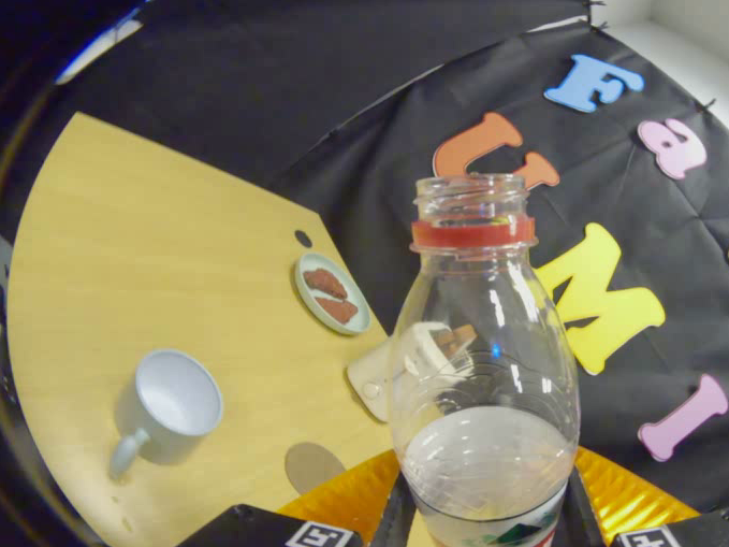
depth to the small pale plate at [332, 292]:
76.3 centimetres.
the round tan coaster at [315, 466] depth (from camera):
38.6 centimetres.
foreground pick, the spot at pixel [626, 363] vs the spot at pixel [514, 124]:
The spot at pixel [626, 363].
the round tan coaster at [315, 466] distance from the spot at pixel [626, 363]:
77.4 centimetres.
